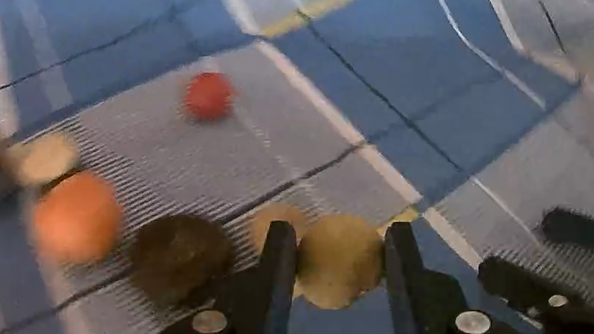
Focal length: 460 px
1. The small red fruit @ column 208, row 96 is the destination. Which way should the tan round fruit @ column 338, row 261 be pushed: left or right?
Left
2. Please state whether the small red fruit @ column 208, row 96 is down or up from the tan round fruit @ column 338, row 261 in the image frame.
Up
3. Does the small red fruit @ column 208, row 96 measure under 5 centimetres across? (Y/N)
Y
